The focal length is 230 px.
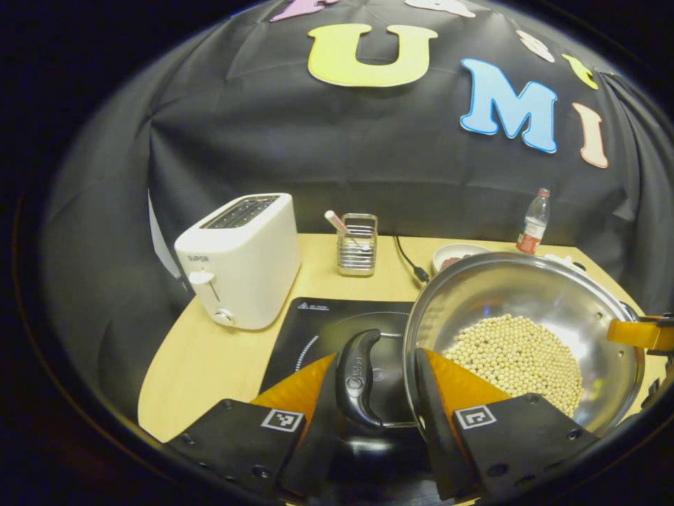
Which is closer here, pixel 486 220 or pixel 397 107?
pixel 397 107

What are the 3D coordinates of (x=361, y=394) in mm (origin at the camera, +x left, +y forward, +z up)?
(-10, 96, -84)

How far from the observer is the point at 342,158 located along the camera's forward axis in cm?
51.7

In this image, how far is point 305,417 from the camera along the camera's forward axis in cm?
6.9

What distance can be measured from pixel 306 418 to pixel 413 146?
23.67 inches

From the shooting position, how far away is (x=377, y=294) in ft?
1.365

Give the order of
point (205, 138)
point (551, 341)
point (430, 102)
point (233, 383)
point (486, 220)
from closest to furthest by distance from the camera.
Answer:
point (551, 341)
point (233, 383)
point (430, 102)
point (205, 138)
point (486, 220)

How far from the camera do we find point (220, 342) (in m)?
0.303

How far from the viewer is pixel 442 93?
38.3cm

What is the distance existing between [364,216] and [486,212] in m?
0.385

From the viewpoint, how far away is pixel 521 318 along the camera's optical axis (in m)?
0.190

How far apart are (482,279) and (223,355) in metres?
0.373

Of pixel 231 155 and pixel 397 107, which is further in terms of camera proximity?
pixel 231 155

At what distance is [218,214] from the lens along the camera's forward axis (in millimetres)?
337

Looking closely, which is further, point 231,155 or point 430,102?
point 231,155

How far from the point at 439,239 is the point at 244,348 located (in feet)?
1.897

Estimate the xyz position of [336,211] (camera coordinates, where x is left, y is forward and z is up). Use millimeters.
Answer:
(3, 600, 126)

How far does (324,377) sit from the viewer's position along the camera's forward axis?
0.354ft

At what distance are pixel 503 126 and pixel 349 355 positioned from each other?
71.3 cm

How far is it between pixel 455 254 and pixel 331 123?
1.568 feet

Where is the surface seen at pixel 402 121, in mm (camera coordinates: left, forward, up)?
(-146, 449, 374)

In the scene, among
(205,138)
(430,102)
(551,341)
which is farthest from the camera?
(205,138)

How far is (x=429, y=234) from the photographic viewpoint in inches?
24.18
